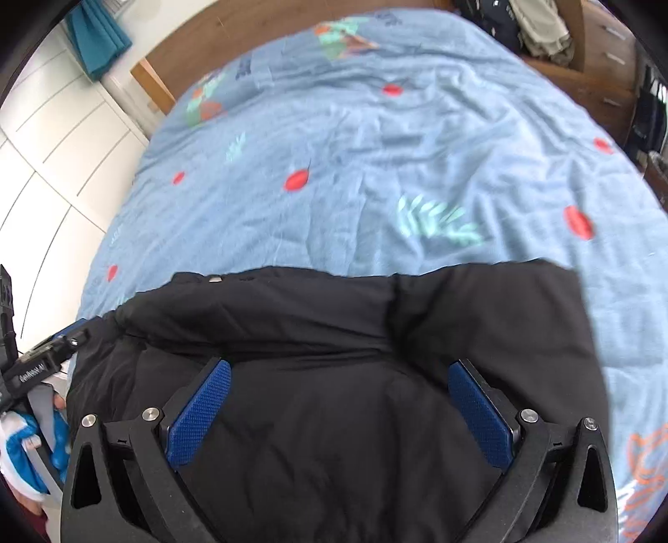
Q: Say the depth of pixel (197, 397). Roughly is fine. Tell me briefly.
A: Looking through the camera, pixel (197, 397) is about 8cm away.
Q: Order pixel (472, 128) and pixel (493, 437) by distance to the camera: which is closest? Tell me briefly.
A: Weighing pixel (472, 128) against pixel (493, 437) for camera distance, the nearer is pixel (493, 437).
Q: Measure how much further back pixel (244, 140) is relative to pixel (189, 239). Roughly is fine. Tell me briefly.
A: Relative to the camera, pixel (244, 140) is deeper than pixel (189, 239) by 10cm.
Q: Range to pixel (390, 78)? Roughly is fine. Tell me briefly.
A: Pixel (390, 78) lies at roughly 40cm from the camera.
